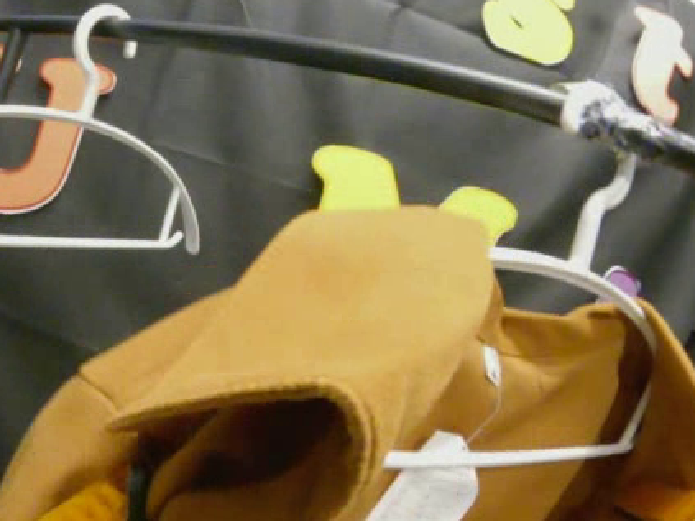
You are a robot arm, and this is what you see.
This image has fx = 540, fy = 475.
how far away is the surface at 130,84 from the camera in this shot Roughly 70.1 centimetres.
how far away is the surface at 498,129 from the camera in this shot Roughly 79.0 centimetres.
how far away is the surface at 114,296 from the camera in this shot Roughly 71.4 centimetres.
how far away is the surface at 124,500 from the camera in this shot Roughly 10.7 centimetres.
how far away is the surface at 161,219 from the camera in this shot Roughly 72.5 centimetres.
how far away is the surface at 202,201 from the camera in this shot Roughly 72.9 centimetres.
